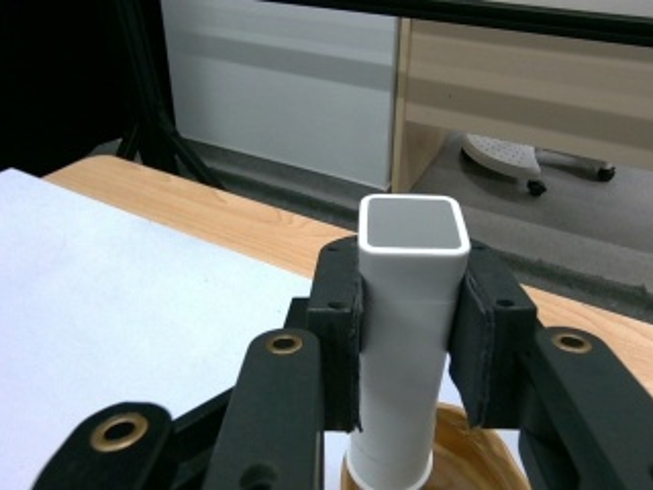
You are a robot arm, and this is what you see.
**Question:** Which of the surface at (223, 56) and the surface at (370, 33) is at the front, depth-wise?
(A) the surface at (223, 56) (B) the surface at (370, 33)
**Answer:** B

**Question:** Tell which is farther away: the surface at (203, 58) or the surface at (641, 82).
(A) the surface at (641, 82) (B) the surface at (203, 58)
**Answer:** B

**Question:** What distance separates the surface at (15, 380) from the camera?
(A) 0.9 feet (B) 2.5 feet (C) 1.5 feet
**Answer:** A

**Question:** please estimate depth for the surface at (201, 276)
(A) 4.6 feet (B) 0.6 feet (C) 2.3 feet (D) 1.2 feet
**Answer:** D

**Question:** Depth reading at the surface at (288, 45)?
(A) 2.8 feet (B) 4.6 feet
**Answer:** B

